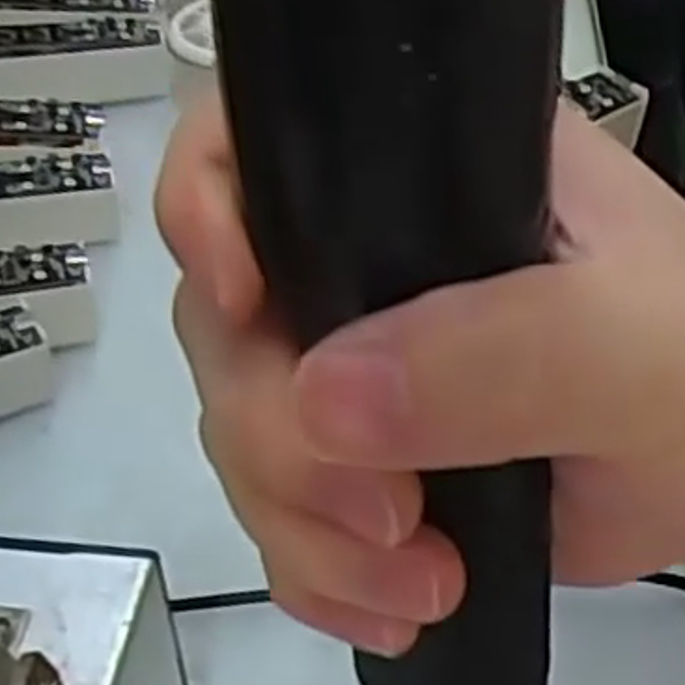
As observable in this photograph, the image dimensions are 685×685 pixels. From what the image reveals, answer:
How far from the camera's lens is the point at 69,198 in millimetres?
468

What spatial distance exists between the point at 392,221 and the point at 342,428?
31mm

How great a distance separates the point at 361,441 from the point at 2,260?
0.308 meters

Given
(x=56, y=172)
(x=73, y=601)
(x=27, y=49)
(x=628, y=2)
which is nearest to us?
(x=73, y=601)

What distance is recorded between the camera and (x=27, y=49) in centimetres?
54.0

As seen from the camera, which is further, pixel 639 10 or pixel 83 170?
pixel 639 10

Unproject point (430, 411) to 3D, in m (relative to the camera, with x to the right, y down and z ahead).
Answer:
(0.010, 0.008, 0.147)

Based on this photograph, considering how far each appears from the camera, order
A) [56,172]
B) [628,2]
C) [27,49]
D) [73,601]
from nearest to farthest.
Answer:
[73,601], [56,172], [27,49], [628,2]

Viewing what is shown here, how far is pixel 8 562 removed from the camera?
0.276 m

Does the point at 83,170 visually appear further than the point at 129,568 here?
Yes

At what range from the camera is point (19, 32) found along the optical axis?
54.1cm

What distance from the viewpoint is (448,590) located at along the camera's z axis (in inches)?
6.83

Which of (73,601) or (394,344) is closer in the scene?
(394,344)

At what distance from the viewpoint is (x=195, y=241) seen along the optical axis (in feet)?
0.540

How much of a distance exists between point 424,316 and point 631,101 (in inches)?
14.12

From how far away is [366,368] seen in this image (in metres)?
0.147

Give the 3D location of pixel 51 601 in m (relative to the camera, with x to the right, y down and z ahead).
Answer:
(-0.064, 0.057, 0.267)

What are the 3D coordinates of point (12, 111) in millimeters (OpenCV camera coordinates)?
(-135, -95, 495)

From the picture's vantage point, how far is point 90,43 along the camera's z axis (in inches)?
21.51

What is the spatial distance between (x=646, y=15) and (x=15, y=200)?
2.257 ft

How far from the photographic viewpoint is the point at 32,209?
0.467 m

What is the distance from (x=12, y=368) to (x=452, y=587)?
0.860 ft

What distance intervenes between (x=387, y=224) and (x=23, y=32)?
0.425 m
